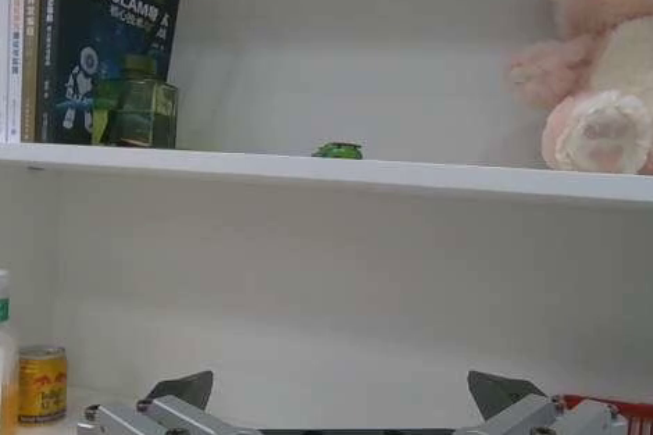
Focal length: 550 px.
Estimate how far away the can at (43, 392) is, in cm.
67.9
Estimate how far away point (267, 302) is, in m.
0.727
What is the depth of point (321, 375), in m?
0.711
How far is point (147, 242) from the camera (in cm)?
77.6
